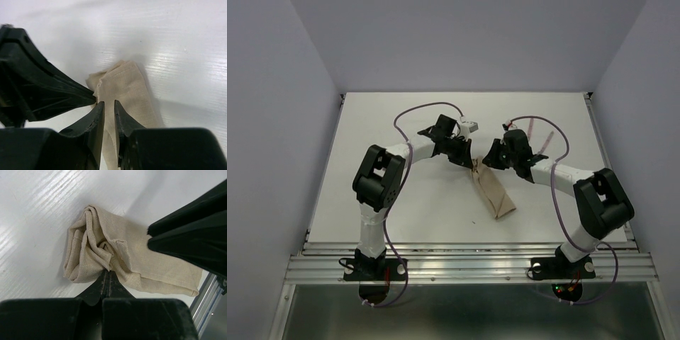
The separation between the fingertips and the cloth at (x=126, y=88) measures 5 cm.
